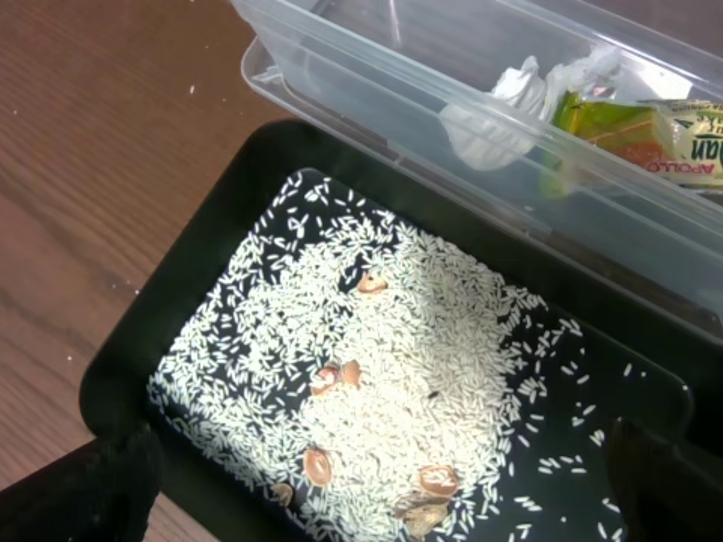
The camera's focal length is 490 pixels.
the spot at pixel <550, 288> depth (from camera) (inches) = 9.6
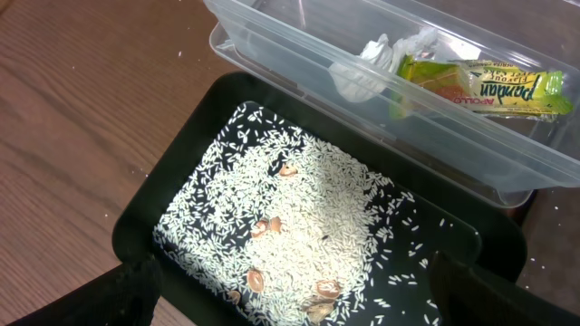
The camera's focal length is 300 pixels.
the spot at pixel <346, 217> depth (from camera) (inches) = 9.9
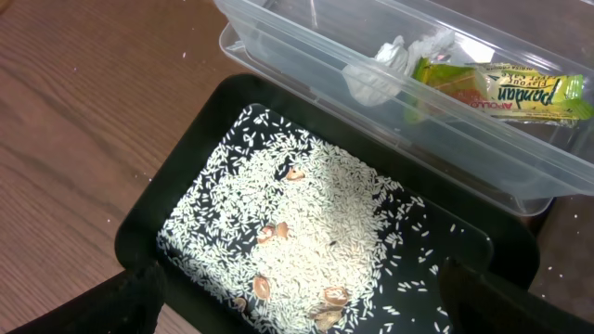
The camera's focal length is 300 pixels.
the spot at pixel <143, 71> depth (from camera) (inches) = 12.7
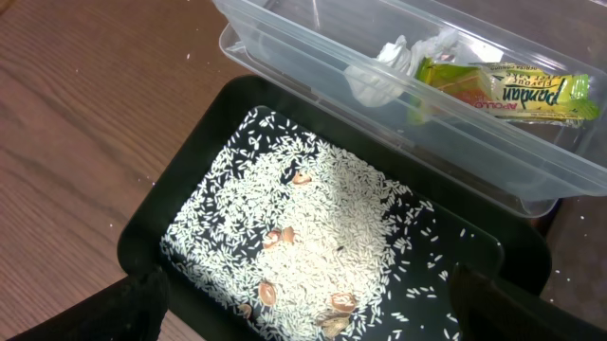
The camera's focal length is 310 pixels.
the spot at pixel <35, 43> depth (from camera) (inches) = 13.9
